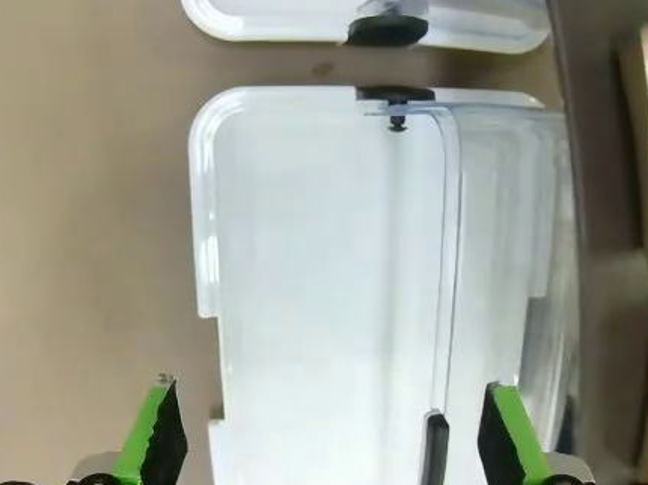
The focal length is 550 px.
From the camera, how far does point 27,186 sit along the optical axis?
409 millimetres

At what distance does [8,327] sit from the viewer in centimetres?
43.2

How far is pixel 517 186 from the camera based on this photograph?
462mm

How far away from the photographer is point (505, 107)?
1.458 ft

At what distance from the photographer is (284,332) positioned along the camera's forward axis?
1.527 ft

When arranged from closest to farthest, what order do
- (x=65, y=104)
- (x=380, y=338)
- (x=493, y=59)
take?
(x=65, y=104), (x=493, y=59), (x=380, y=338)

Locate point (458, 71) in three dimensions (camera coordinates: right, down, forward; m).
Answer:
(0.114, -0.144, 0.439)

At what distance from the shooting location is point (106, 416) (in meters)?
0.466

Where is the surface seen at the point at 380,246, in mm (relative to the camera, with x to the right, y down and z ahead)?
(48, 3, 460)

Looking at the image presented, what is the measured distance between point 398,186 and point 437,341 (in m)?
0.149

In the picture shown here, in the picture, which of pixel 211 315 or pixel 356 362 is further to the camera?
pixel 356 362

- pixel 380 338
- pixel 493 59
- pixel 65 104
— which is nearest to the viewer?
pixel 65 104

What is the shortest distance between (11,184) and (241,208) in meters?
0.199

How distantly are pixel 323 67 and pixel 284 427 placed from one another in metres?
0.320

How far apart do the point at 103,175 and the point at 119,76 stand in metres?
0.082

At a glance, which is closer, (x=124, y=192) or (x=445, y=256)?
(x=124, y=192)

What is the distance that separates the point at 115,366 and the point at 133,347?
2.7 centimetres

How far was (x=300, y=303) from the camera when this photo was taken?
1.515 ft

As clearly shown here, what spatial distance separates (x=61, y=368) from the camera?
449 mm

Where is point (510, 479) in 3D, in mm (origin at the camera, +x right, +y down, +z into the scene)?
(41, 52, 108)

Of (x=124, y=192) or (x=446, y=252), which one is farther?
(x=446, y=252)

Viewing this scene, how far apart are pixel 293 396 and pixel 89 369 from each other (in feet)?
0.613

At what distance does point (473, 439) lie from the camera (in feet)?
1.722
